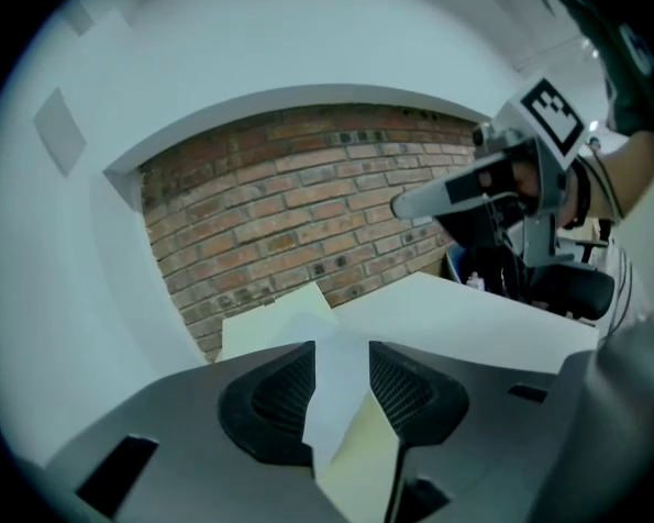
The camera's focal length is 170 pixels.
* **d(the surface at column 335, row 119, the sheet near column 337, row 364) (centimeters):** 72.7
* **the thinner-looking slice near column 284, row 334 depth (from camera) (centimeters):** not in frame
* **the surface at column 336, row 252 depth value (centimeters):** 54.0
